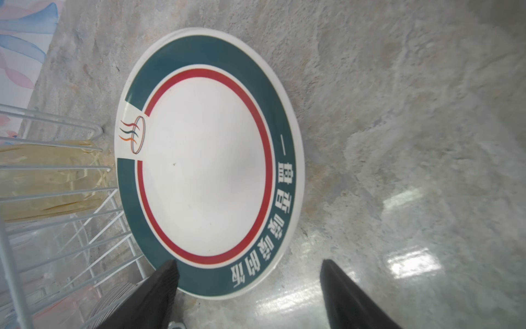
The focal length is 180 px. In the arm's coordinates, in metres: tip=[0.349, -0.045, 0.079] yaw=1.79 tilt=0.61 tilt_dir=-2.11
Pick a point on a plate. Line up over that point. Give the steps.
Plate: at (209, 146)
Spot straight below the gripper: (265, 245)
Error right in the picture ≈ -0.053 m
Error up in the picture ≈ 0.060 m
Picture right, in the arm's axes = (cos(yaw), sin(yaw)) = (cos(1.79), sin(1.79)) = (-0.217, 0.976)
Picture up, in the arm's axes = (-sin(yaw), cos(yaw)) = (-0.976, -0.217)
Move = error right × picture right + error up × picture up = -0.053 × (-0.217, 0.976) + 0.060 × (-0.976, -0.217) = (-0.047, -0.065) m
Goal = tip + move = (0.349, -0.045) + (-0.047, -0.065) = (0.302, -0.110) m
Distance to move = √((-0.047)² + (-0.065)²) = 0.080 m
Lined up already (within 0.02 m)? 0.080 ≥ 0.02, so no
